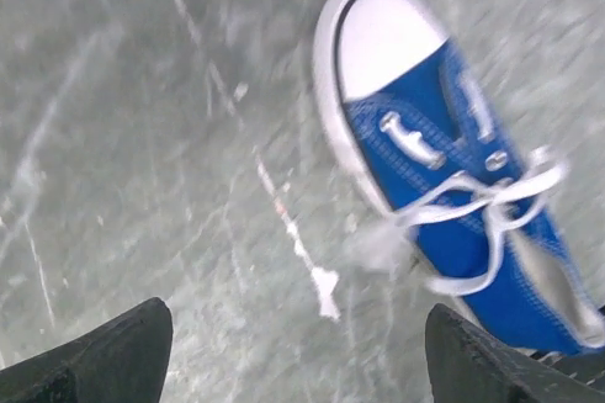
The blue shoe appears at a camera distance of 0.30 metres.
Lining my fingers up with the white toe cap takes a sideways move of 0.04 metres right.
Counting only the direction the gripper points, the white toe cap is ahead of the jaw tips by 0.18 metres.
The sideways correction needed to align the end effector with the blue shoe is 0.07 metres right.
